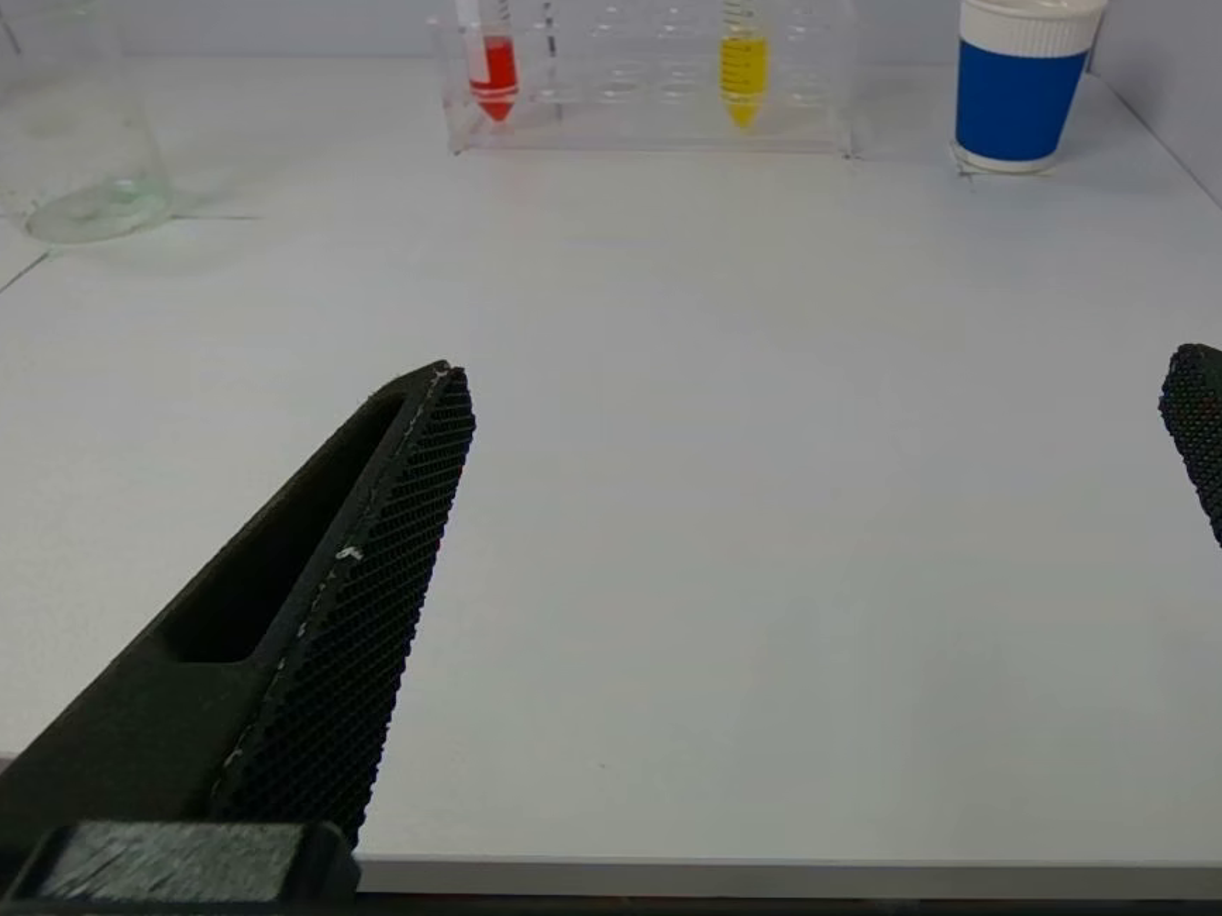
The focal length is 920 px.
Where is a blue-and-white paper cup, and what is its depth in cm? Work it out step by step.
Pixel: (1031, 16)
Opposite edges: (959, 71), (1080, 77)
Size in pixels = sqrt((1080 - 959)^2 + (77 - 71)^2) = 121 px
Actual size ≈ 6.4 cm
Depth = focal length * actual size / size in pixels = 920 * 6.4 / 121 = 48.7 cm
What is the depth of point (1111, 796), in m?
0.230
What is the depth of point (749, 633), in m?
0.269
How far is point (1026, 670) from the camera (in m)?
0.260
